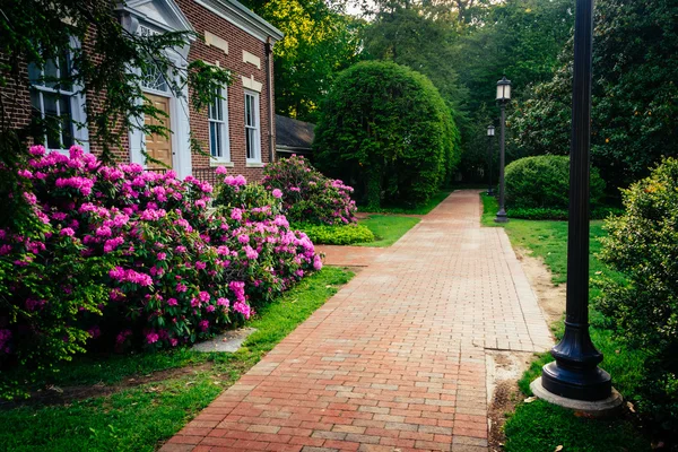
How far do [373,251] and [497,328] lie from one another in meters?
6.01

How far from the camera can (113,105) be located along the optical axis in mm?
3678

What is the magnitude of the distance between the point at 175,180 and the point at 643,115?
1775 centimetres

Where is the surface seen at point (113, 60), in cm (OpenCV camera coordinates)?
(-164, -120, 370)

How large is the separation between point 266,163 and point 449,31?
27034 mm

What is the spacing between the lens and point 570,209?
423cm

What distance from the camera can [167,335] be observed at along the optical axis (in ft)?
17.8

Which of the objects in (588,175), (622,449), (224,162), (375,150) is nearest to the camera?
(622,449)

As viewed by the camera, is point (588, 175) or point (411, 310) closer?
point (588, 175)

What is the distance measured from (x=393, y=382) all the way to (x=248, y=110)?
13888mm

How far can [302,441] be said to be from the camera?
3.56 m

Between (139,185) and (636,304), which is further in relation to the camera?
(139,185)

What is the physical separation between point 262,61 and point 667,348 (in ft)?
52.6

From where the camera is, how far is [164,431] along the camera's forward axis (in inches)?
146

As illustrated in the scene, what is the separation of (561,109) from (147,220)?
804 inches

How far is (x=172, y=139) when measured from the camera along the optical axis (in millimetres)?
12492

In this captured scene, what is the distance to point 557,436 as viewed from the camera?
3.58m

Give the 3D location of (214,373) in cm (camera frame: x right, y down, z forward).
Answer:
(-120, 141, 488)

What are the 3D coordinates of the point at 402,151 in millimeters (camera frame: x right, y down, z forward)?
(2810, -3257, 22422)

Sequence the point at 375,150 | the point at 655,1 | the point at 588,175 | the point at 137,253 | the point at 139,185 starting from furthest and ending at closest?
the point at 375,150 > the point at 655,1 > the point at 139,185 > the point at 137,253 > the point at 588,175

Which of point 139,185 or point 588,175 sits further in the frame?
point 139,185

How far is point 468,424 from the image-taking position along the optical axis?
380 cm

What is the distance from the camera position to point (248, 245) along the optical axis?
7070 millimetres
